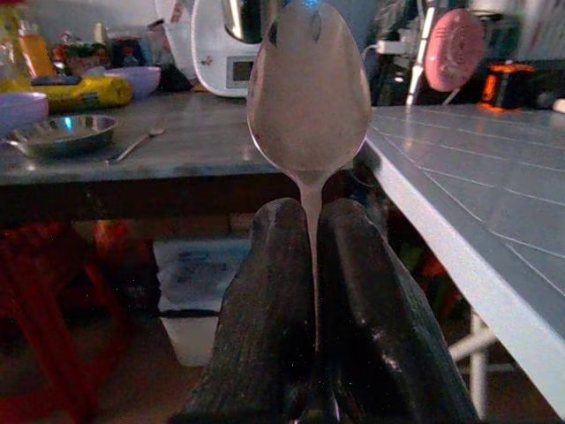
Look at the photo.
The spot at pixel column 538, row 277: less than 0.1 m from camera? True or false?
False
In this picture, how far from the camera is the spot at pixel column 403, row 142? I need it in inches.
The depth is 21.7 in.
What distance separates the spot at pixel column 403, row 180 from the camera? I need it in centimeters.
Roughly 42.5 cm.
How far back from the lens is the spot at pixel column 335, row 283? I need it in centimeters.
Somewhere near 6.8 cm.
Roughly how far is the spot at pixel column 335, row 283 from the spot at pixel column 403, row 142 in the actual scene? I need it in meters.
It comes to 0.527 m.
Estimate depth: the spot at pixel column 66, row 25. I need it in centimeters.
Around 96.8 cm.
